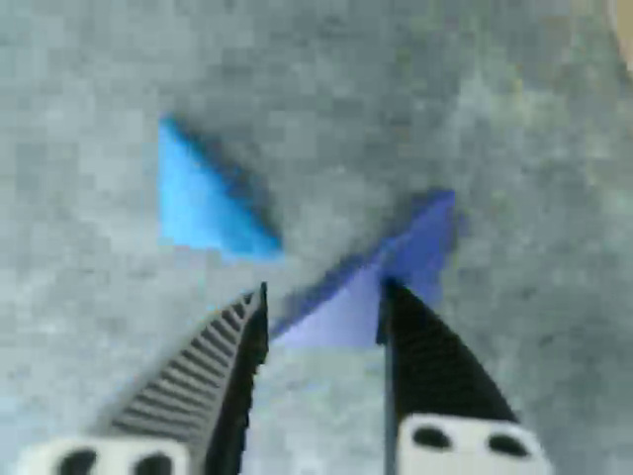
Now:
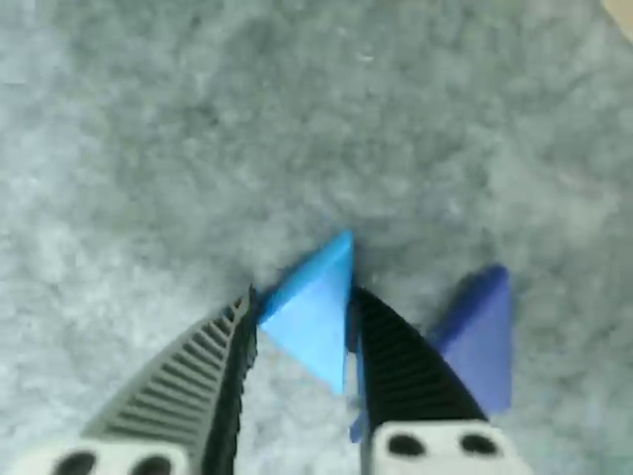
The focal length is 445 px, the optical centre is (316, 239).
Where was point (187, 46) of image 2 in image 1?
out of view
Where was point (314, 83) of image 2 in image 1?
out of view
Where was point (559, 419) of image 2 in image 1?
hidden
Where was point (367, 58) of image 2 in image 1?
out of view
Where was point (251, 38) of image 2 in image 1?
out of view
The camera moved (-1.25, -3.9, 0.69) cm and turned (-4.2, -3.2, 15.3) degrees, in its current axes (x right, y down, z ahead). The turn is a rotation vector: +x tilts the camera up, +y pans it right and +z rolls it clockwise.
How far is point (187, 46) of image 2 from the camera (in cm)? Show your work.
Same point in image 1: out of view, so can't triangulate
Estimated depth ≈ 9.3 cm
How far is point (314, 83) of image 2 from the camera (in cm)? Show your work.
Same point in image 1: out of view, so can't triangulate
Estimated depth ≈ 9.5 cm
